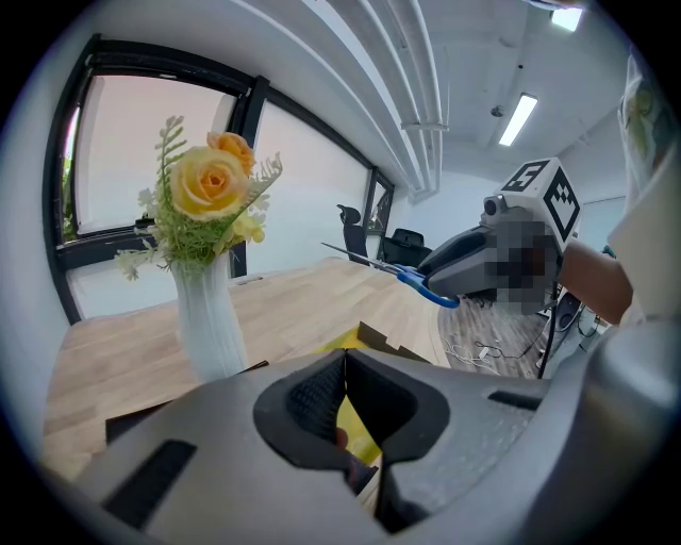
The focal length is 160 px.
Prompt: What's the camera depth reading for point [429, 238]? In inches, please. Leave out the unit.
Response: 134.1

Prompt: What's the front-to-back distance from the scissors at [420, 282] to point [314, 166], relative to the camera? In inches, please. Leave out the unit.
Response: 42.1

Prompt: please estimate depth for point [461, 155]
In inches, please. Leave out the unit.
Response: 105.9

Prompt: Tell me how far into the scene point [433, 274] sits, measured from the camera. In inches, please. Leave out the unit.
Response: 5.8

